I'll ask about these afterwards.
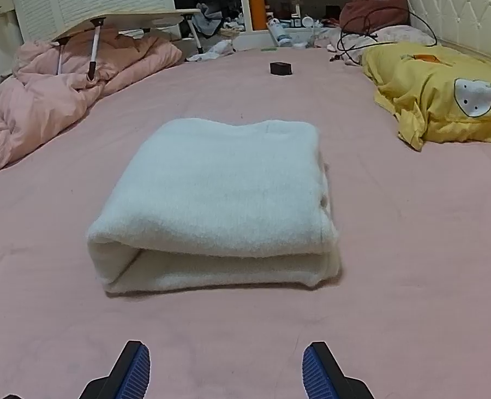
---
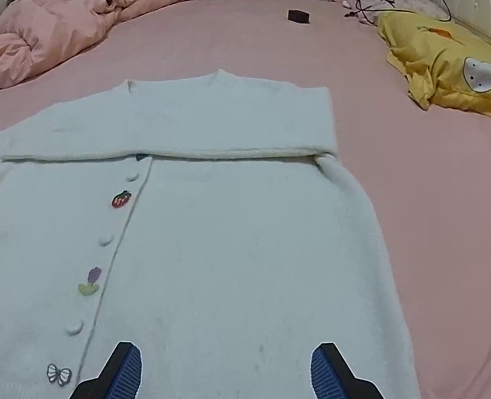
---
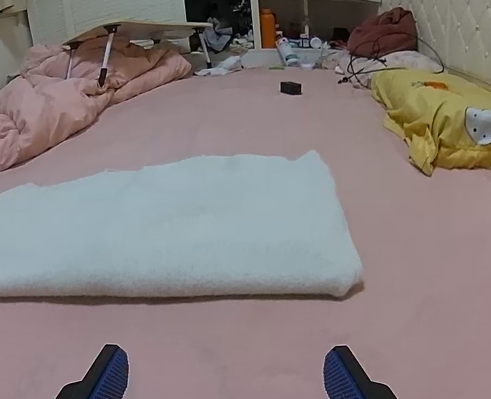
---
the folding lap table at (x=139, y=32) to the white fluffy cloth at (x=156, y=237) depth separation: 37.5 inches
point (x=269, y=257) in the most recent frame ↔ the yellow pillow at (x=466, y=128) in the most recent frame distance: 18.0 inches
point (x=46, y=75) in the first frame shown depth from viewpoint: 43.3 inches
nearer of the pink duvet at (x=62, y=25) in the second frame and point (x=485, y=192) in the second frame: point (x=485, y=192) in the second frame
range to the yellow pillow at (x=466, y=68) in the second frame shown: 20.2 inches
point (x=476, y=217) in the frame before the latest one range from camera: 13.0 inches
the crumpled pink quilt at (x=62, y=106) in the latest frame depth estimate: 30.9 inches
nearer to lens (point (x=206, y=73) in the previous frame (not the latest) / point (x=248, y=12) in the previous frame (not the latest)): point (x=206, y=73) in the previous frame (not the latest)
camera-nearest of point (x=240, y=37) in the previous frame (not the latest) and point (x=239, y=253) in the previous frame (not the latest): point (x=239, y=253) in the previous frame (not the latest)
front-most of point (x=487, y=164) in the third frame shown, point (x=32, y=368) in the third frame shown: point (x=32, y=368) in the third frame shown
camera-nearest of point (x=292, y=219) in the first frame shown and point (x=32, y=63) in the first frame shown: point (x=292, y=219) in the first frame shown
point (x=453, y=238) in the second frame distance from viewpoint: 12.0 inches
